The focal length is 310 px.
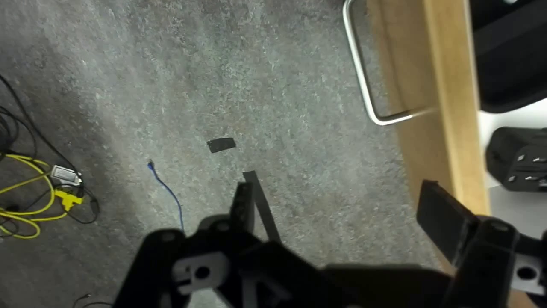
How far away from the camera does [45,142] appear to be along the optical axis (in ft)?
3.885

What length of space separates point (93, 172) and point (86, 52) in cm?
47.5

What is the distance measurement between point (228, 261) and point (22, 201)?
1627 mm

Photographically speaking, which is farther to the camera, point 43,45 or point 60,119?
point 60,119

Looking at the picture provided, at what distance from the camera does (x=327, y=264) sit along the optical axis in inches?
54.37

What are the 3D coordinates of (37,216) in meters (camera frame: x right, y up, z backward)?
(-1.040, -0.268, -1.372)

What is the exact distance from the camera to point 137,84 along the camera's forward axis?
3.460 feet

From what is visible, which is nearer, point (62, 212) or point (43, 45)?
point (43, 45)

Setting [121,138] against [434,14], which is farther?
[121,138]

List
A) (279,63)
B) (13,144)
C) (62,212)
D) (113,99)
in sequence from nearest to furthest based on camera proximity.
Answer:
(279,63)
(113,99)
(13,144)
(62,212)

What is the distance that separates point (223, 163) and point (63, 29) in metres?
0.660

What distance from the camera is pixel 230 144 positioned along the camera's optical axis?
1139mm

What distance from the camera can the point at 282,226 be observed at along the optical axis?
1305 mm

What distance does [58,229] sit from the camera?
140.7cm

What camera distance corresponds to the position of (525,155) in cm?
27.5

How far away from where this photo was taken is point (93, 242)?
1434 millimetres

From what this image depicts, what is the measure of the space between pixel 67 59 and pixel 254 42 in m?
0.620

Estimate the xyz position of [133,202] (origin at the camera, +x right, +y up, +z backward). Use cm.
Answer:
(-59.2, -19.6, -130.7)

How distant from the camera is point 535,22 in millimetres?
237

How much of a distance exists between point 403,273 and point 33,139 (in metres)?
1.447

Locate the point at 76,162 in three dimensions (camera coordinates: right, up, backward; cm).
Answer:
(-77.7, -2.7, -122.6)

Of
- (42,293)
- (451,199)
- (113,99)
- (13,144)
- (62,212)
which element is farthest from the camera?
(42,293)

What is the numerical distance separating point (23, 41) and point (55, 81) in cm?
14.4
